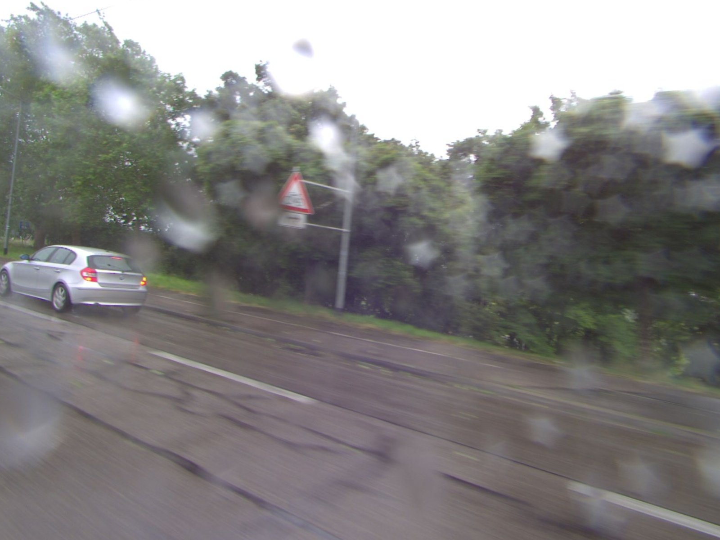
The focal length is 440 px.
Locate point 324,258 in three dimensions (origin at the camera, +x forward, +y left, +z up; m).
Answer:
(14.58, 1.15, 0.35)

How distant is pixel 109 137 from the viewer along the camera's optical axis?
21.8m

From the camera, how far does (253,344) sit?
348 inches

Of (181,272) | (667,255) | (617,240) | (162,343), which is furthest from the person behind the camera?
(181,272)

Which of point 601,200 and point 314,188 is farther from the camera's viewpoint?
point 314,188

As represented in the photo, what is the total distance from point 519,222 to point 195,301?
10176 millimetres

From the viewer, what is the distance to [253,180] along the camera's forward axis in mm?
14876

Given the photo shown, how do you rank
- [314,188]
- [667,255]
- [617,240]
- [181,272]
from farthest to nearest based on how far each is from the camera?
[181,272] → [314,188] → [617,240] → [667,255]

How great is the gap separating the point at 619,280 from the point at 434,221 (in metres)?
6.08

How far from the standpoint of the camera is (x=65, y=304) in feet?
31.0

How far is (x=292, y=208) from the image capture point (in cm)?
1201

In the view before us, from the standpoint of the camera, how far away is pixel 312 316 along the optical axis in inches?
521

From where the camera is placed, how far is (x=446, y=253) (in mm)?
18672

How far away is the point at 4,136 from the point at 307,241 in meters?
27.4

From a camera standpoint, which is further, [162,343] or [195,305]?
[195,305]

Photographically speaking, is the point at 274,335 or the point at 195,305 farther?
the point at 195,305

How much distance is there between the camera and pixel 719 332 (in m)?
22.5

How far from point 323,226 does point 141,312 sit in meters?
5.79

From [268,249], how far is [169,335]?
670 cm

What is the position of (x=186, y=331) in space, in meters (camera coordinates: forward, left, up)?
(9.42, 3.65, -1.26)

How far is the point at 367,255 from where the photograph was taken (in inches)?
554

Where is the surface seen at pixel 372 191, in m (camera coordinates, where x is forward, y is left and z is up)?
(13.38, -0.38, 2.25)

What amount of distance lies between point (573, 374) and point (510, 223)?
12.8 ft
